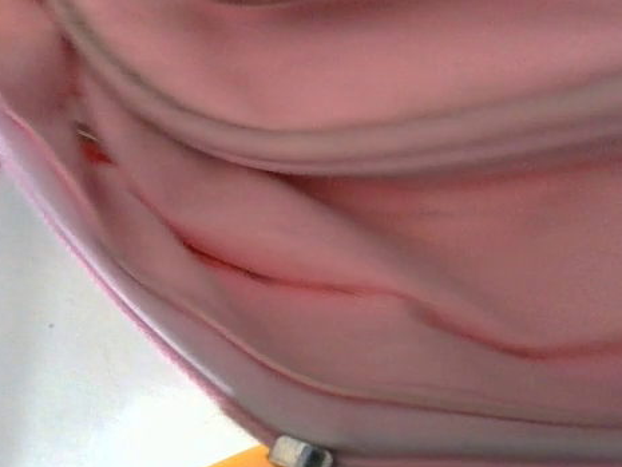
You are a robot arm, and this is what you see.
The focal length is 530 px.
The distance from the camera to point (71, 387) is 0.21 meters.
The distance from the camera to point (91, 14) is 0.12 meters.
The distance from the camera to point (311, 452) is 0.08 meters.
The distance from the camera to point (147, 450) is 0.20 meters.
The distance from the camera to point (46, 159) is 0.11 meters.
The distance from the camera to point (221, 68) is 0.12 meters.
